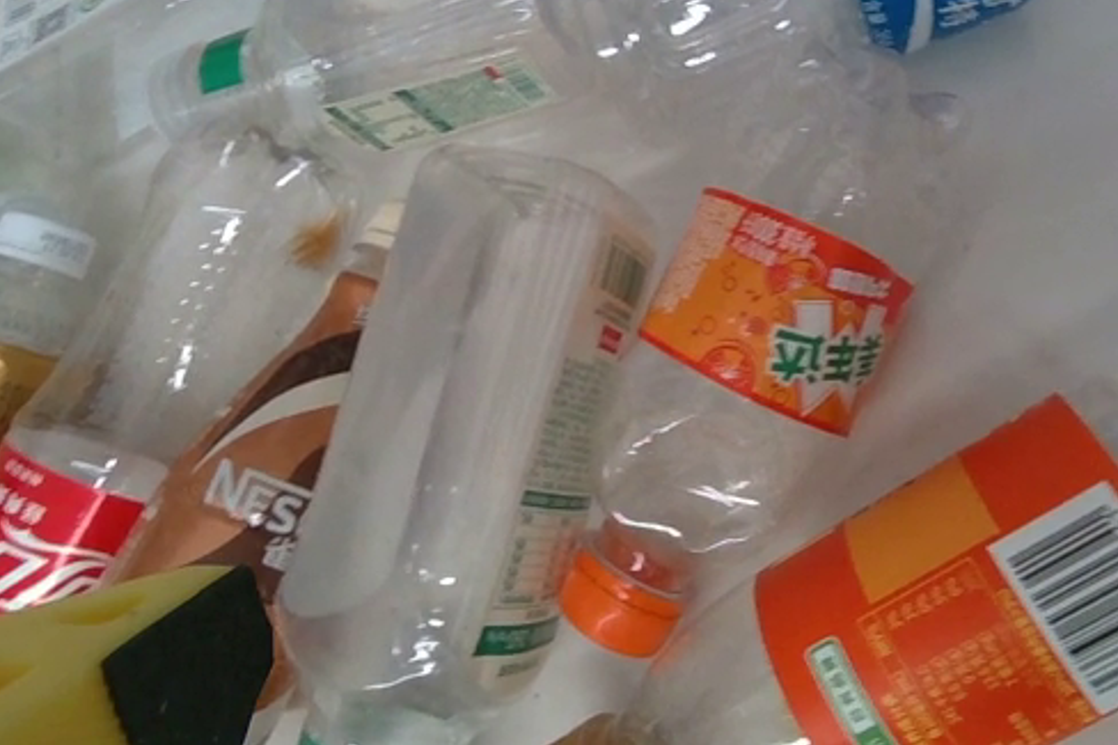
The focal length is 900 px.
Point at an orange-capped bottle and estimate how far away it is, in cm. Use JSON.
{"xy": [766, 331], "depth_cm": 20.0}
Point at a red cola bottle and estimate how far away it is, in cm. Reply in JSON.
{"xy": [33, 528], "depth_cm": 24.5}
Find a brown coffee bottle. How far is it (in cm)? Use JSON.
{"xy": [264, 480], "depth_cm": 23.3}
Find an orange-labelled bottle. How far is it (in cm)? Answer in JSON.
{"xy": [972, 642], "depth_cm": 16.0}
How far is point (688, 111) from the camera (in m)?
0.258
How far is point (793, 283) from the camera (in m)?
0.199
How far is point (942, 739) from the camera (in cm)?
16.2
